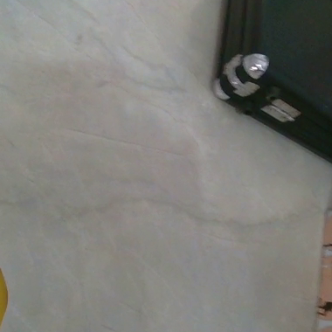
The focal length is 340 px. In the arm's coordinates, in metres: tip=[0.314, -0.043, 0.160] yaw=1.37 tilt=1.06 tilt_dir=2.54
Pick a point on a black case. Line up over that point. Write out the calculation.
Black case: pixel (327, 66)
Going straight down, the gripper lands at: (35, 308)
Error right in the picture: about 0.236 m
Error up in the picture: about 0.235 m
Picture right, in the arm's axes = (cos(yaw), sin(yaw)) = (cos(1.37), sin(1.37)) = (0.199, 0.980)
Picture up, in the arm's axes = (-sin(yaw), cos(yaw)) = (-0.980, 0.199)
Move = error right * picture right + error up * picture up = 0.236 * (0.199, 0.980) + 0.235 * (-0.980, 0.199) = (-0.183, 0.278) m
New position = tip + move = (0.314, -0.043) + (-0.183, 0.278) = (0.131, 0.235) m
Length of the move = sqrt((-0.183)^2 + 0.278^2) = 0.333 m
Lined up before moving (within 0.02 m)? 0.333 >= 0.02, so no
